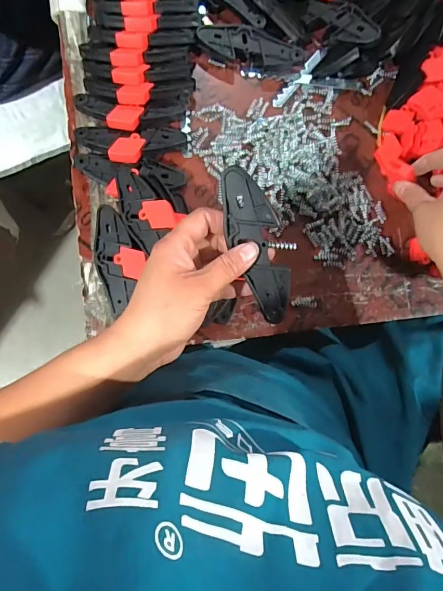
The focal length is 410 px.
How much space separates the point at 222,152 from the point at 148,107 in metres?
0.10

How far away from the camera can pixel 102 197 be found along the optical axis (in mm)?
480

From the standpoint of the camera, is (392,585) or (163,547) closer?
(163,547)

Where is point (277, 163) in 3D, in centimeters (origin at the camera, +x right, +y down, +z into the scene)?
(6.7, -15.7, 48.4)

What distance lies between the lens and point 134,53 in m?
0.46

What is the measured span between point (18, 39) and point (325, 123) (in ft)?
1.66

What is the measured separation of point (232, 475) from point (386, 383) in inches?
12.47

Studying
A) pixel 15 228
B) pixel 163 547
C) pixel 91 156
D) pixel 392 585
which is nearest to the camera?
pixel 163 547

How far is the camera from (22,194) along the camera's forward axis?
1112 millimetres

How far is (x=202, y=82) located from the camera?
0.50 meters

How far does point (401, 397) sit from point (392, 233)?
19.4cm

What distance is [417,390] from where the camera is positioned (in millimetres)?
443

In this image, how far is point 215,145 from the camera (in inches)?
19.14

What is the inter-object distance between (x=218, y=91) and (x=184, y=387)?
36.8 cm

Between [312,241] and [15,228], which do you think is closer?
[312,241]

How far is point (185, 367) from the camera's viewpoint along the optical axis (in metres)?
0.38

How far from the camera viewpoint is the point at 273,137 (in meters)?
0.49

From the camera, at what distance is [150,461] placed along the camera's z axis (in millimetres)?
181

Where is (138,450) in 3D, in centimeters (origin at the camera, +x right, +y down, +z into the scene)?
(-3.8, 7.1, 18.7)

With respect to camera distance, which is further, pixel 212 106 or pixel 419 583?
pixel 212 106

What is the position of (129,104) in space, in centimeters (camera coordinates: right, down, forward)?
(-10.6, -21.9, 46.8)

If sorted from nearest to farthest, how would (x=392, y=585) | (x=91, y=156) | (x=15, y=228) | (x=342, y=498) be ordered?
(x=392, y=585) → (x=342, y=498) → (x=91, y=156) → (x=15, y=228)

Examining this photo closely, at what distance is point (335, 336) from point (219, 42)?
0.38 metres
